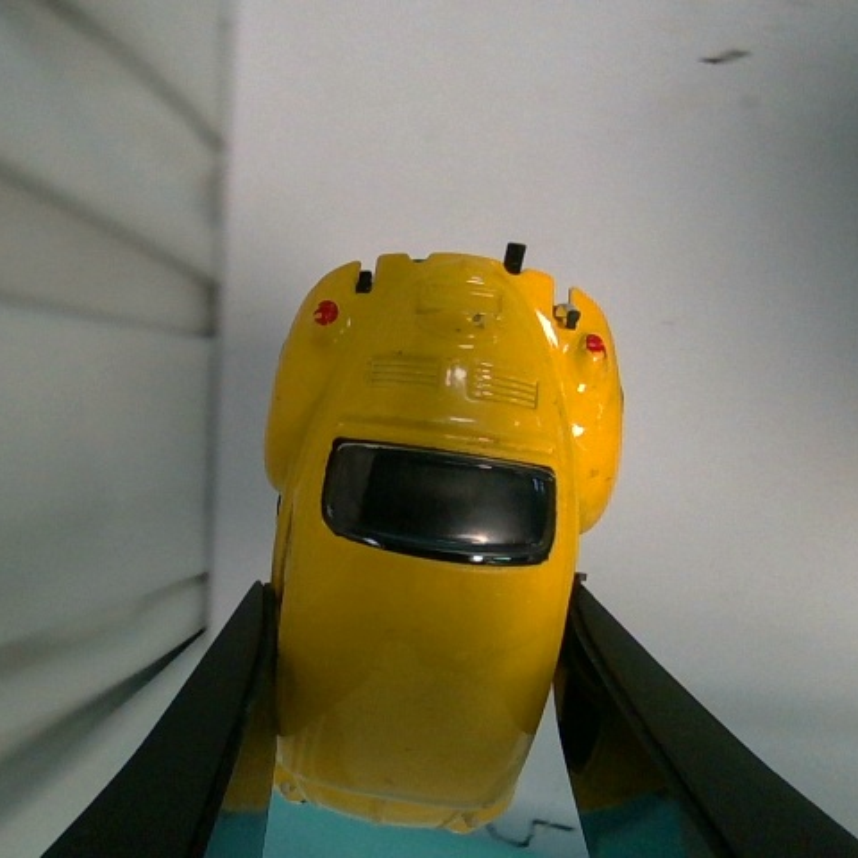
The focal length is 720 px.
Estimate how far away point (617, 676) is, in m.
0.076
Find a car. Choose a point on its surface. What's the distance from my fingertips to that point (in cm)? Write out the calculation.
Where the fingertips would meet: at (397, 589), depth ≈ 10.2 cm
Car: at (445, 433), depth ≈ 8.2 cm
Forward = object depth - fingertip depth = 8.2 - 10.2 = -2.0 cm
Right of the fingertips ≈ 0.4 cm
Down from the fingertips ≈ -2.2 cm
Straight-line distance = √(forward² + right² + down²) = √((-2.0)² + 0.4² + (-2.2)²) = 3.0 cm
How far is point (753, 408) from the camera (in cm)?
29.6
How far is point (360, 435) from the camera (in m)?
0.084
